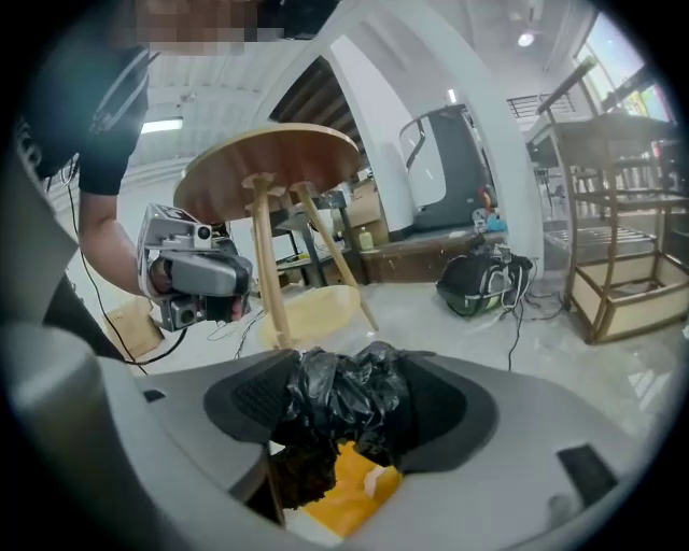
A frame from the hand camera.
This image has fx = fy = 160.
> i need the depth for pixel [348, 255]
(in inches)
around 54.4 in
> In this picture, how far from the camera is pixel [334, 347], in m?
around 0.755 m
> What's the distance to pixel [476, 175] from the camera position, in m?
around 0.926 m
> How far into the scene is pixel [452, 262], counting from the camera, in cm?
around 68.4 cm
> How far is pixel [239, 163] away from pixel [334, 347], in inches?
around 31.0 in
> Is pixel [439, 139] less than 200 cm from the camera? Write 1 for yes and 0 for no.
1
